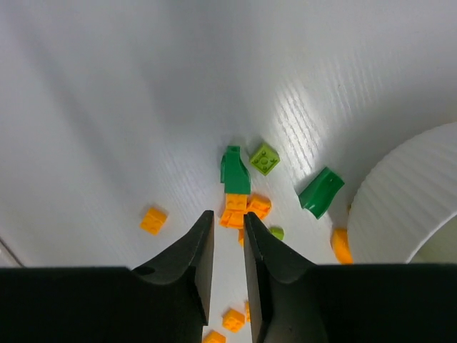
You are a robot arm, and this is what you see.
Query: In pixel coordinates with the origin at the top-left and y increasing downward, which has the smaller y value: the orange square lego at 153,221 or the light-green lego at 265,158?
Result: the light-green lego
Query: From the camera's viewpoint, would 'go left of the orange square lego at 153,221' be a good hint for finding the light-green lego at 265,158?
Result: no
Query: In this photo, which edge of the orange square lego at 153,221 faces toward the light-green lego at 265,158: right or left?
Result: right
